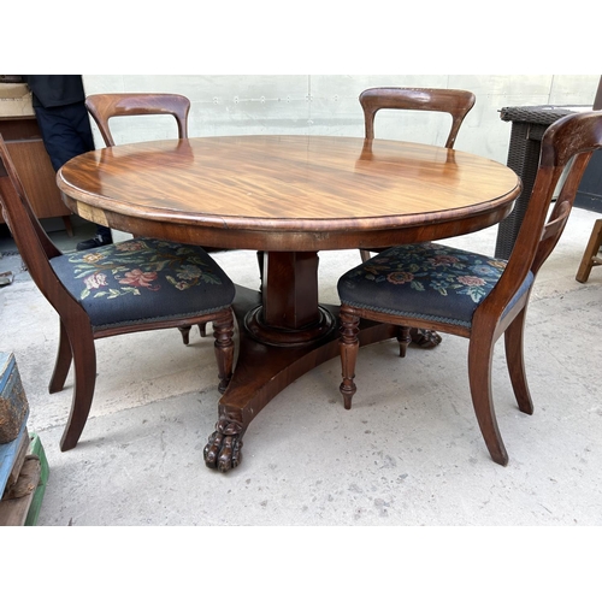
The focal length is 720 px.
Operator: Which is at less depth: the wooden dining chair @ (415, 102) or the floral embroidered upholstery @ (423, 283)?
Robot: floral embroidered upholstery
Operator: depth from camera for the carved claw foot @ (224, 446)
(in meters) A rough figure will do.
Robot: 1.7
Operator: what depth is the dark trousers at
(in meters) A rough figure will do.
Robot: 3.0
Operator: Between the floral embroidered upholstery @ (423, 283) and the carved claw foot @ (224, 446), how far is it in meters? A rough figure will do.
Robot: 0.6
